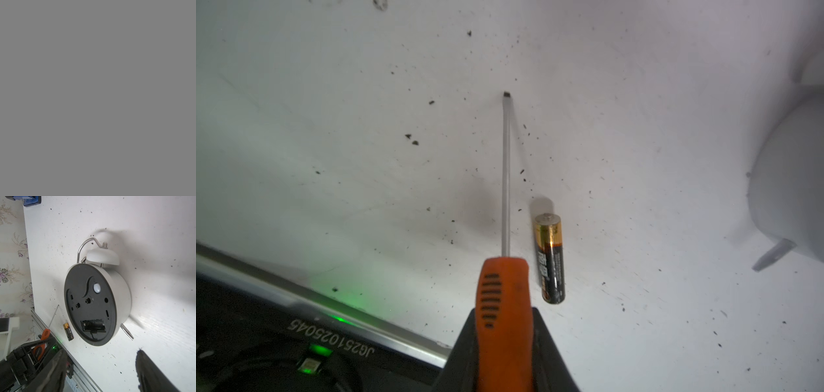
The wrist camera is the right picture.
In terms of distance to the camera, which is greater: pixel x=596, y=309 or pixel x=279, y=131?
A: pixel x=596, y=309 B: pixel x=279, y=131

A

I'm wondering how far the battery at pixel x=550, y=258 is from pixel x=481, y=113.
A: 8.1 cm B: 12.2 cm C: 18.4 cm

A

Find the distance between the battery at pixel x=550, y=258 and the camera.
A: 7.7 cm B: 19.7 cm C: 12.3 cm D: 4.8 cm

C

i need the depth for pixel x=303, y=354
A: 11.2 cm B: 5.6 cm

A

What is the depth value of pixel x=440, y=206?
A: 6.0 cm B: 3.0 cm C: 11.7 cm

C

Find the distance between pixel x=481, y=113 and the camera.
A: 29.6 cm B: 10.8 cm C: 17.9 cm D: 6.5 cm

B

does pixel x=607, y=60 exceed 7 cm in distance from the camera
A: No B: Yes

B

